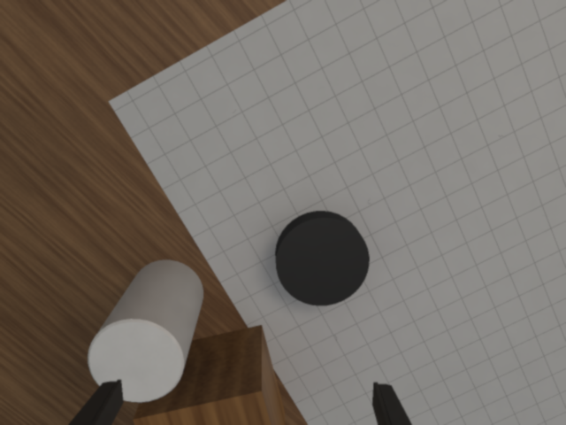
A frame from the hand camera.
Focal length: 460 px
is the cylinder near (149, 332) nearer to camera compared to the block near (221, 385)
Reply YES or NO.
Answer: YES
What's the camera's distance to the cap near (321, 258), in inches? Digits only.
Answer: 7.3
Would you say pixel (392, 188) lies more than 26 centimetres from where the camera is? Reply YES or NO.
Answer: NO
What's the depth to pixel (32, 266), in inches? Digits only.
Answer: 7.5
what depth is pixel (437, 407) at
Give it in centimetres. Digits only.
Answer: 21.9
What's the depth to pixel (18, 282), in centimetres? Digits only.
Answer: 19.3
